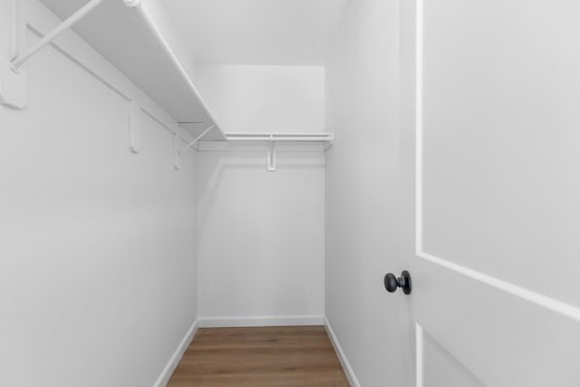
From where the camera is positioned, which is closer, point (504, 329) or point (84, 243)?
point (504, 329)

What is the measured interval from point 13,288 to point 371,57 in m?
1.52

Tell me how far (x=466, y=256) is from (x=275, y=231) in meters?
2.15

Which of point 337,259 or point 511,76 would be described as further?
point 337,259

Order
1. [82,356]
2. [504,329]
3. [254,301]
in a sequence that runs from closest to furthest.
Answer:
[504,329] < [82,356] < [254,301]

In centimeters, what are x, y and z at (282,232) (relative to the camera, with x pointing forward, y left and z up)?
(269, 7, -33)

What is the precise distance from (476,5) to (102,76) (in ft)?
3.80

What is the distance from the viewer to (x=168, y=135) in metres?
1.90

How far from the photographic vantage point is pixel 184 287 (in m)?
2.24

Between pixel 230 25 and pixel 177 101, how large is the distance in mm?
825

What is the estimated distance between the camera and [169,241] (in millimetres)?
1899

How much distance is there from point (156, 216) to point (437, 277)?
57.5 inches

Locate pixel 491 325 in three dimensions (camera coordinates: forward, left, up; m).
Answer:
(0.50, -0.32, -0.21)

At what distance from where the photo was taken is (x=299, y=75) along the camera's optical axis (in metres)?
2.72

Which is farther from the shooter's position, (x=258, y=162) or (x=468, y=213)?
(x=258, y=162)

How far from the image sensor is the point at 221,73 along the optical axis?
2.67 m

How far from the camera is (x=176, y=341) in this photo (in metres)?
2.04

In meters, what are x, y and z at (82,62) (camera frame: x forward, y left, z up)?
(1.01, 0.67, 0.42)

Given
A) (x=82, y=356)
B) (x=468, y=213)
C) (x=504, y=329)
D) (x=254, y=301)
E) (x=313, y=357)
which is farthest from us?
(x=254, y=301)

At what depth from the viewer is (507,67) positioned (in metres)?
0.50

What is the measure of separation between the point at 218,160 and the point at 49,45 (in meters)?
1.75

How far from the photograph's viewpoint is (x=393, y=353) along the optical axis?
120 centimetres

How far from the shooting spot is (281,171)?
2.68 meters
